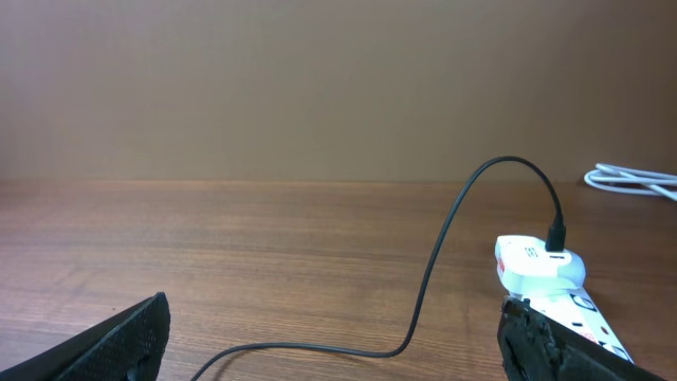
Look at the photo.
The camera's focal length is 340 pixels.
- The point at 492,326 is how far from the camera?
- Maybe 31.3 centimetres.
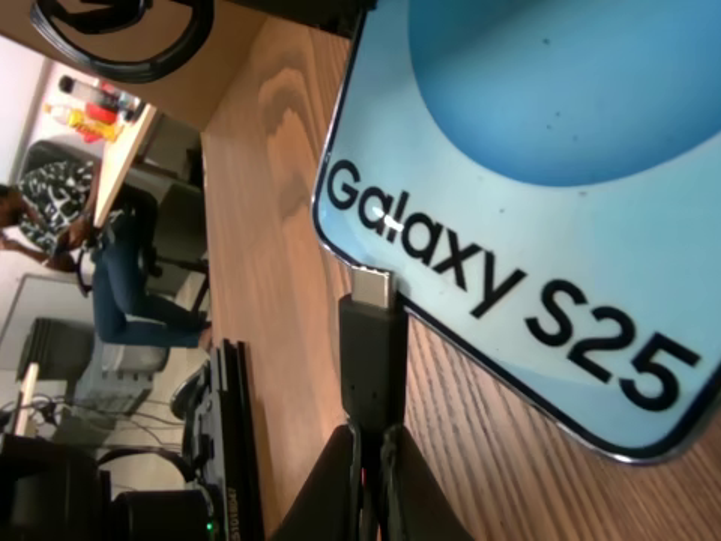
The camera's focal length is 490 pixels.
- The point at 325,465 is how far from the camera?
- Maybe 7.4 centimetres.
